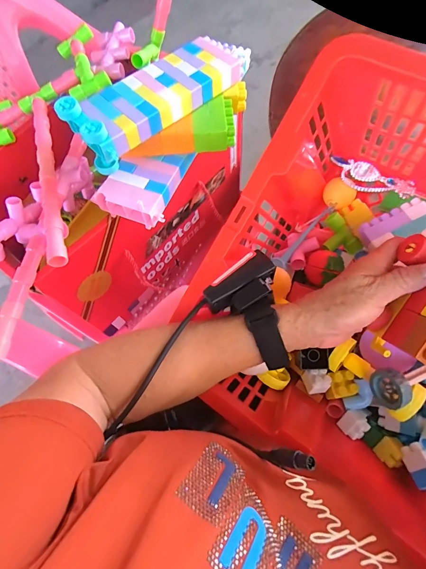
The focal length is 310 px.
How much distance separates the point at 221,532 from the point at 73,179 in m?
0.372

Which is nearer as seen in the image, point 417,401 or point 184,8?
point 417,401

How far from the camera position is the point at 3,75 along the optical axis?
49.5cm

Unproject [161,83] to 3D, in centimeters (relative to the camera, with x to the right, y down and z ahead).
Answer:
(-5.7, -21.8, 34.0)

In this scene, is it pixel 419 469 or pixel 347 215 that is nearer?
pixel 419 469

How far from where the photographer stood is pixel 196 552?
16.2cm

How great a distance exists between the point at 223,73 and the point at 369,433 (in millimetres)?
437

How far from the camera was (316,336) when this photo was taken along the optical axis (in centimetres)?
27.2

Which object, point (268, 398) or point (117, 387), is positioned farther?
point (268, 398)

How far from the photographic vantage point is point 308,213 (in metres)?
0.422

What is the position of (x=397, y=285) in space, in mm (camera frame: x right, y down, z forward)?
(149, 1, 252)

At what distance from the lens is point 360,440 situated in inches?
13.91

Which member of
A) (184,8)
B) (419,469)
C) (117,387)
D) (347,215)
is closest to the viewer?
(117,387)

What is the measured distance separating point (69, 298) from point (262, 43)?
137.2 cm

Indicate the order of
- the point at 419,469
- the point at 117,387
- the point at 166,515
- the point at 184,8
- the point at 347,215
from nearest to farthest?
the point at 166,515 → the point at 117,387 → the point at 419,469 → the point at 347,215 → the point at 184,8

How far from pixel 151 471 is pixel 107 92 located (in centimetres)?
35.6

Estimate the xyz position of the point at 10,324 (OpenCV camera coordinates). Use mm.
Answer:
(-205, 40, 317)

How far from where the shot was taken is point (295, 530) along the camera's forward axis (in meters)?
0.209

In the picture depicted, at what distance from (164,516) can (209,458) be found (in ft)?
0.177

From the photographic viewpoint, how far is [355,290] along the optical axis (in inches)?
10.10

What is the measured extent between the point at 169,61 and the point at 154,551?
0.429 meters

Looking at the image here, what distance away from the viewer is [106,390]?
0.261 m

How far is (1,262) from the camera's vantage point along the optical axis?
36.5 cm
